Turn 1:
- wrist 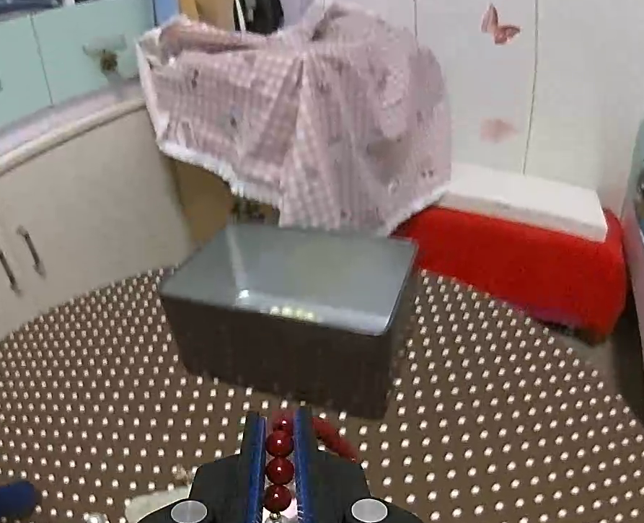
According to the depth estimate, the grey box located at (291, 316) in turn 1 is 23.1 centimeters from the camera.
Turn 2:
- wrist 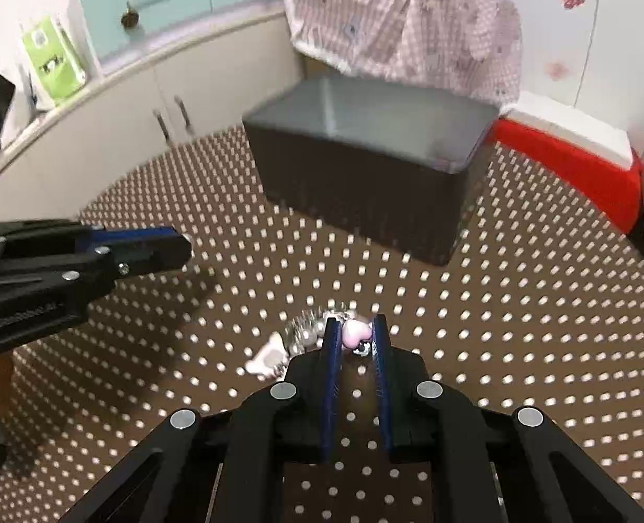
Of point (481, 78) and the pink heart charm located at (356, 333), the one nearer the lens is the pink heart charm located at (356, 333).
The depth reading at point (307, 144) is 17.1 centimeters.
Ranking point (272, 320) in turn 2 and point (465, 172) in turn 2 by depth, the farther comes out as point (272, 320) in turn 2.
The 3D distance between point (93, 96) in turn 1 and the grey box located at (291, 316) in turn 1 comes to 103.3 centimeters.
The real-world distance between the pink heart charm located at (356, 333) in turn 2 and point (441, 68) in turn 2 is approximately 84.5 centimeters.
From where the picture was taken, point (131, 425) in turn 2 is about 14.2 centimeters away.
